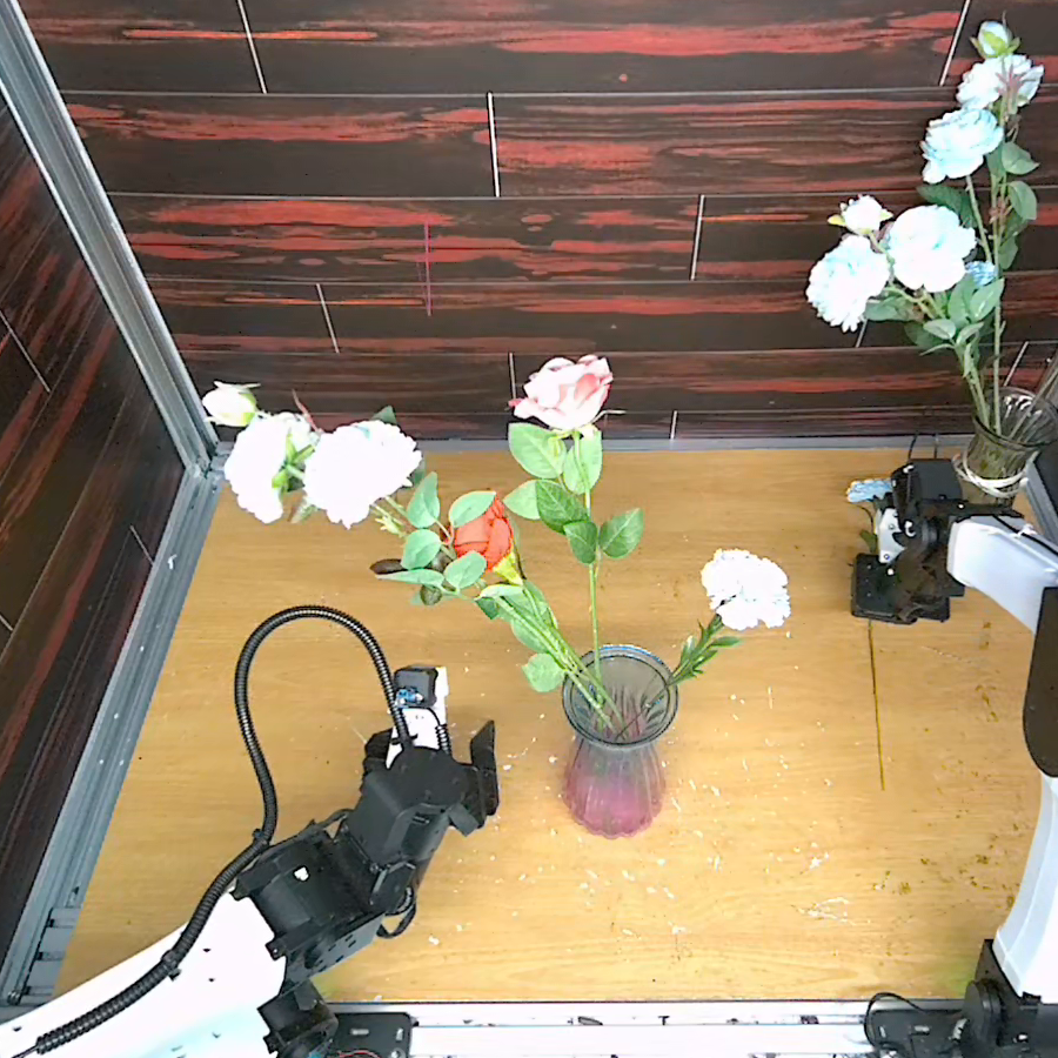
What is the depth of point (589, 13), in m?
0.79
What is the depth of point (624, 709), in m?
0.79
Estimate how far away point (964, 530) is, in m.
0.73
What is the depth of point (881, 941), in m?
0.82
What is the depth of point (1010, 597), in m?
0.67
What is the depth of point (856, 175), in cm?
92.1
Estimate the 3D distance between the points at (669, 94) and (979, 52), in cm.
29.0
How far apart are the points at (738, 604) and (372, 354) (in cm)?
67.7
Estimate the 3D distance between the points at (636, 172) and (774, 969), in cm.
81.1
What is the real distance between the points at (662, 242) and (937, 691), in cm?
60.2
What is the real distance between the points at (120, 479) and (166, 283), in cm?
24.5
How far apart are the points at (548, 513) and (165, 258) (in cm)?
62.6
